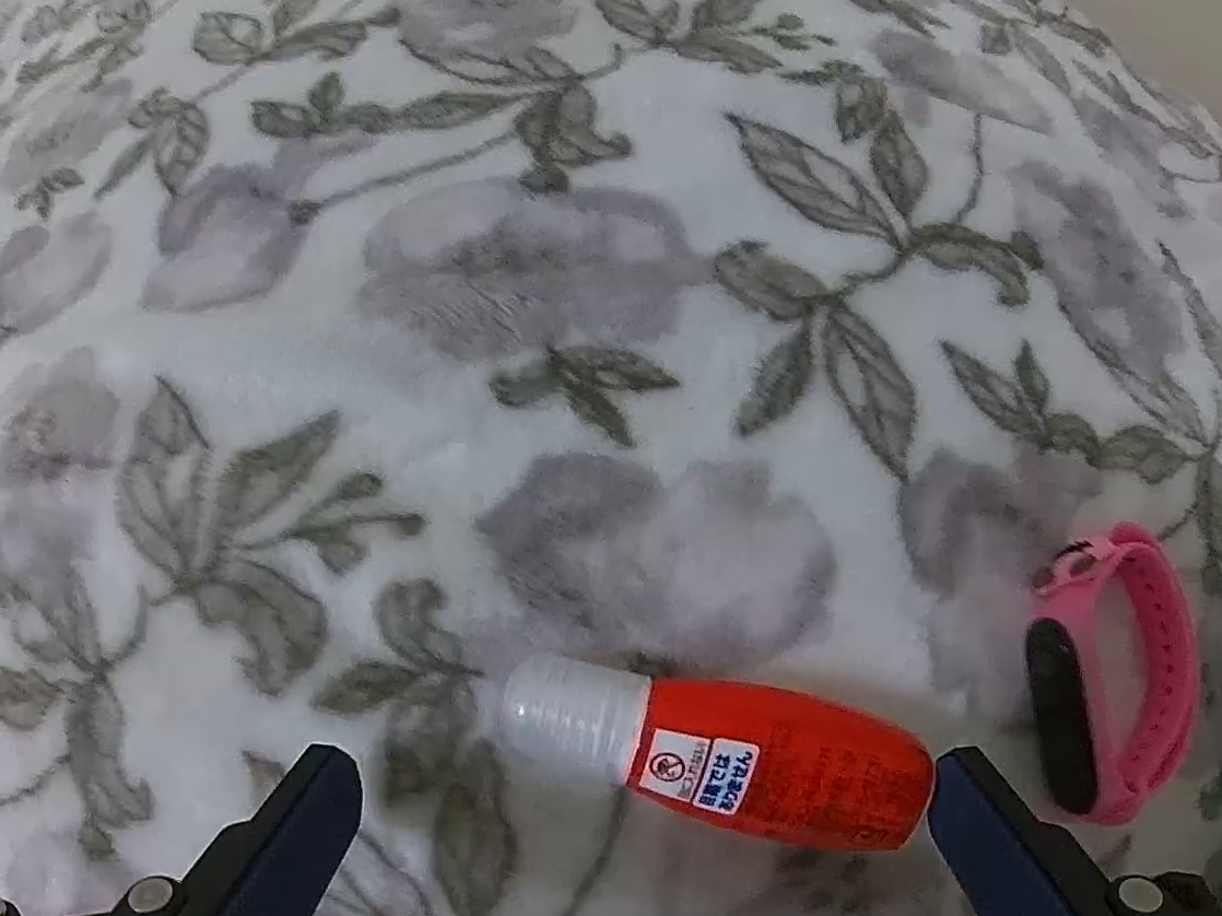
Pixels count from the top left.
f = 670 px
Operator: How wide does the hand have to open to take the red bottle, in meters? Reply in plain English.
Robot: To fit around the red bottle, the fingers should spread 0.024 m.
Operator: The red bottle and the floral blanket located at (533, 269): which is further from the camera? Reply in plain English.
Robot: Between the red bottle and the floral blanket, the one lying at greater depth is the floral blanket.
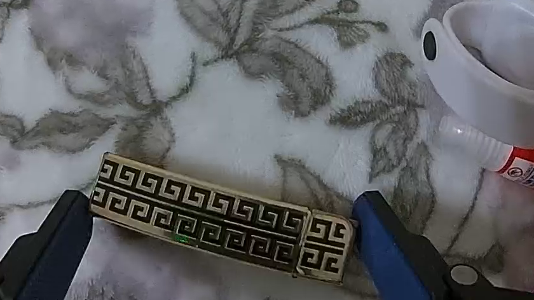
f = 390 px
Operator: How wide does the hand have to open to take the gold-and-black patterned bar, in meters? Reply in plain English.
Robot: To fit around the gold-and-black patterned bar, the fingers should spread 0.019 m.
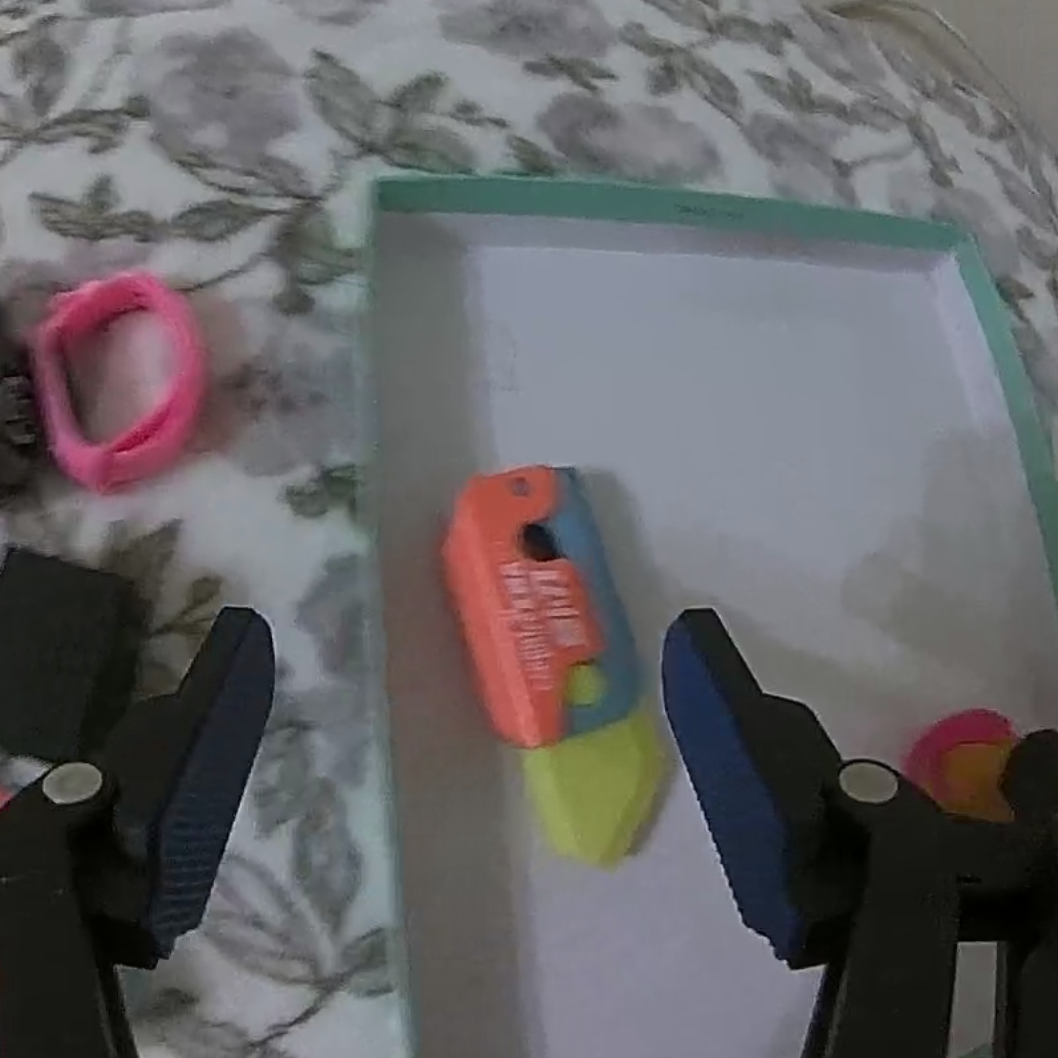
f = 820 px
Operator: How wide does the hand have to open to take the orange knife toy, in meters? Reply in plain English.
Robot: To fit around the orange knife toy, the fingers should spread 0.041 m.
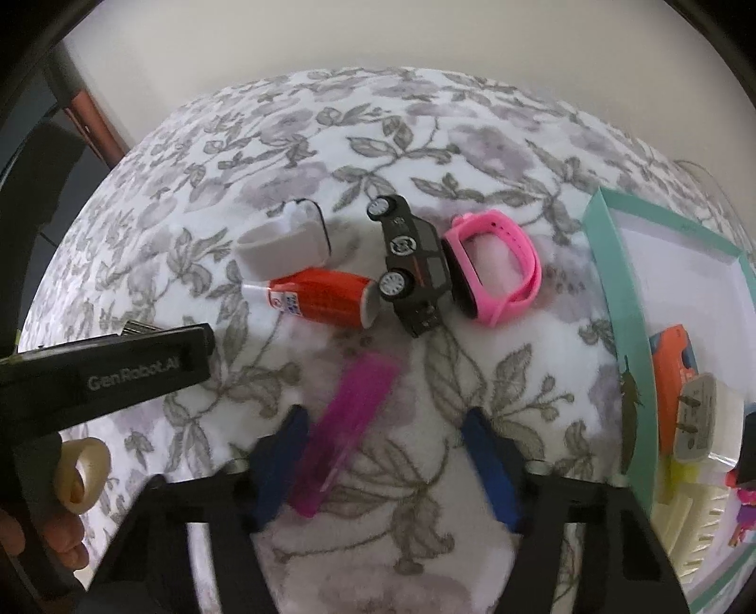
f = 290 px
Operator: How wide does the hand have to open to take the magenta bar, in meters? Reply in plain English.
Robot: To fit around the magenta bar, the fingers should spread 0.019 m.
